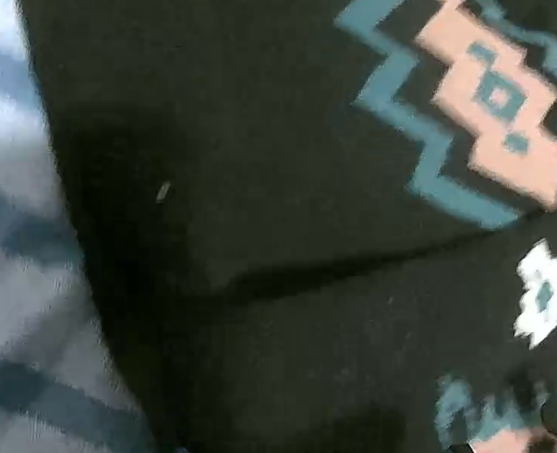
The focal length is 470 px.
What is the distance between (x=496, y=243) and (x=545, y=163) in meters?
0.096

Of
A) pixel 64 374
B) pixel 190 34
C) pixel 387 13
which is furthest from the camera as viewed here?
pixel 387 13

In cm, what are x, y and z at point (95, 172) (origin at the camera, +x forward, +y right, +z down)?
(13.0, -5.3, -1.7)

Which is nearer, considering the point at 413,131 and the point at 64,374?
the point at 64,374

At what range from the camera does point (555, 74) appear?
284mm

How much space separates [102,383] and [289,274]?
0.222ft

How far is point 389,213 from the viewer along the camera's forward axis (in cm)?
18.1

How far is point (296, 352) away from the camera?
0.457 ft

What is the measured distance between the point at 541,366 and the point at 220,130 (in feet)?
0.570

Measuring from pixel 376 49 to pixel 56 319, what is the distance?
172 mm

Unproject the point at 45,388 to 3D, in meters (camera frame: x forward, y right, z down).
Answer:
(0.110, -0.064, 0.040)

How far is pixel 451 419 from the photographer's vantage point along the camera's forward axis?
15.5 cm

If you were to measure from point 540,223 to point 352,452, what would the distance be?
0.160 metres

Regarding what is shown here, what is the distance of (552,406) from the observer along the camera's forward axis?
18.1cm

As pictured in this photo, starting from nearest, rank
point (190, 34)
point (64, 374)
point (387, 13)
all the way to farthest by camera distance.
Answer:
point (64, 374) < point (190, 34) < point (387, 13)

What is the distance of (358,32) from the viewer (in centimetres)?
20.0

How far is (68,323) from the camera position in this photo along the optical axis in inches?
4.63

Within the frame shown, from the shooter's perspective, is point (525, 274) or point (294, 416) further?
point (525, 274)

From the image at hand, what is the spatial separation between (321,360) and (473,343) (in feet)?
0.226

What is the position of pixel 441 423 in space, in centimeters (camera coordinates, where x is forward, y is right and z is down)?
(15.2, 5.9, 7.0)

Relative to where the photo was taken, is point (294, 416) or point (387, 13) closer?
point (294, 416)

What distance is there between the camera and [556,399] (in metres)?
0.185

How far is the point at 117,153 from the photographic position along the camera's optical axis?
13.5 centimetres
